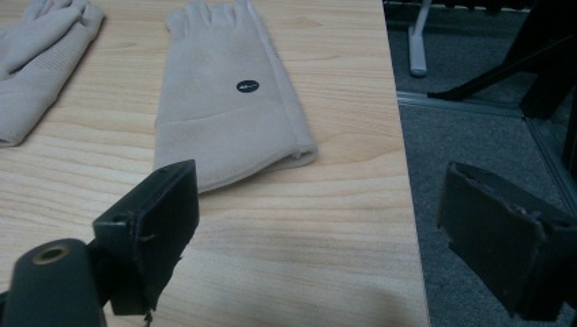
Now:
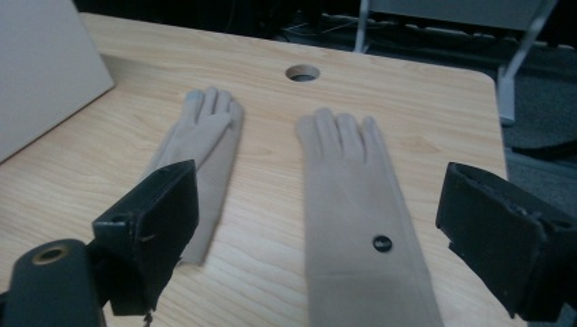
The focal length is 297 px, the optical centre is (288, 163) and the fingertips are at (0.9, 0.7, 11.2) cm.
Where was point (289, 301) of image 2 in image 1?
[135, 158]
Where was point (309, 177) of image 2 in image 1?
[171, 50]
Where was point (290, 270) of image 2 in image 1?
[141, 132]
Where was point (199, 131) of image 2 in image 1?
[37, 24]
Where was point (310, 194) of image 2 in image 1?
[171, 62]
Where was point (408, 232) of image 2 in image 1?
[281, 77]
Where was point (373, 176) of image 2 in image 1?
[243, 37]
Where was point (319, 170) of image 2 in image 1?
[182, 42]
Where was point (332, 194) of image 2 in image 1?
[195, 56]
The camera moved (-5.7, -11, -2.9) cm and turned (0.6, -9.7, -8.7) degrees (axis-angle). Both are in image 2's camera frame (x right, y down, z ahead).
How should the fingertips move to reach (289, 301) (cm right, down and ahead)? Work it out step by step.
Match in image 1: (135, 158)
Lens distortion: small
Corrected for the turn = (135, 158) rotated by (-0.6, 9.7, 8.7) degrees = (196, 143)
Parallax in y = 143 - 301 = -158 px
Pixels from centre = 143 - 163 = -20 px
Depth = (focal length * move down - pixels from centre * move ahead) / parallax = (297 * (-11) - (-20) * (-2.9)) / (-158) = (-3267 - 58) / (-158) = -3325 / (-158) = 21.0 cm
Right of the camera = (x - centre x) * depth / focal length = (289 - 288) * 21.0 / 297 = 0.1 cm
Down from the camera = (y - centre y) * depth / focal length = (301 - 163) * 21.0 / 297 = 9.8 cm
Offset = (right, down, depth) - fingertips = (0.1, 9.8, 21.0) - (0.9, 0.7, 11.2) = (-0.8, 9.1, 9.8) cm
If I closed now, would that point be between the fingertips? no
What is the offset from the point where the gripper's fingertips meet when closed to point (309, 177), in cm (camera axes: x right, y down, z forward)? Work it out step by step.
Match in image 1: (171, 50)
Lens distortion: small
Corrected for the turn = (171, 50) rotated by (-0.6, 9.7, 8.7) degrees = (243, 47)
Parallax in y = 47 - 177 = -130 px
Pixels from centre = 47 - 163 = -116 px
Depth = (focal length * move down - pixels from centre * move ahead) / parallax = (297 * (-11) - (-116) * (-2.9)) / (-130) = (-3267 - 336.4) / (-130) = -3603.4 / (-130) = 27.7 cm
Right of the camera = (x - centre x) * depth / focal length = (309 - 288) * 27.7 / 297 = 2.0 cm
Down from the camera = (y - centre y) * depth / focal length = (177 - 163) * 27.7 / 297 = 1.3 cm
Offset = (right, down, depth) - fingertips = (2.0, 1.3, 27.7) - (0.9, 0.7, 11.2) = (1.1, 0.6, 16.5) cm
If I closed now, would that point be between the fingertips? no
